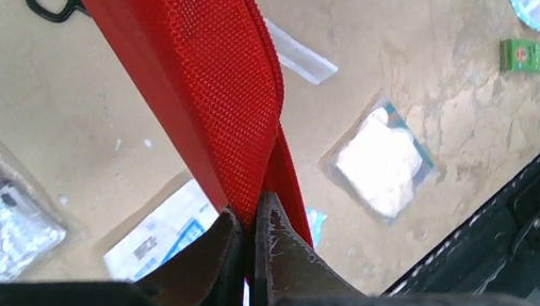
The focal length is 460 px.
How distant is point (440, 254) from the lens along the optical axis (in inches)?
17.95

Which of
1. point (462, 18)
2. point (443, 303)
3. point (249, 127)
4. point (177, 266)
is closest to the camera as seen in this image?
point (443, 303)

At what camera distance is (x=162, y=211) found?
13.50 inches

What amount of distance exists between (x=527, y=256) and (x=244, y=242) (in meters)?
0.486

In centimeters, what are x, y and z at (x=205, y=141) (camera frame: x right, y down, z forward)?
(-1.5, -0.3, 11.0)

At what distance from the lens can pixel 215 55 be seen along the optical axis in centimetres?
10.3

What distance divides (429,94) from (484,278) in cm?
19.9

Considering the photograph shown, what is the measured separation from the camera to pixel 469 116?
0.471 metres

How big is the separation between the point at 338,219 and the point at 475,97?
0.669 ft

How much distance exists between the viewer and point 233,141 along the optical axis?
0.113 m

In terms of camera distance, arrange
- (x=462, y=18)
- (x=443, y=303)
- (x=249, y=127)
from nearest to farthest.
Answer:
1. (x=443, y=303)
2. (x=249, y=127)
3. (x=462, y=18)

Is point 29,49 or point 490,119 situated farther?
point 490,119

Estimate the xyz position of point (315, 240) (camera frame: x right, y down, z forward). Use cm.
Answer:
(4.0, 7.5, 40.2)

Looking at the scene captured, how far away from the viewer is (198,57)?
100mm

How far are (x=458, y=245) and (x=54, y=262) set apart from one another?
0.369 m

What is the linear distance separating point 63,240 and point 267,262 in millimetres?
283

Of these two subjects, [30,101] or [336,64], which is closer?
[30,101]

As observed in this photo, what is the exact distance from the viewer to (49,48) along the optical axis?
0.324 metres

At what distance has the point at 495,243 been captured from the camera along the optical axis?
0.482 metres

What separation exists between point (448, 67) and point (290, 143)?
0.195 meters

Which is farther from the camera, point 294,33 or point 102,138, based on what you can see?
point 294,33

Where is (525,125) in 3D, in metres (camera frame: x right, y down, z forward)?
(0.287, -0.031, 0.503)

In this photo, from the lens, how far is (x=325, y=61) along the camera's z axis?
37.8cm
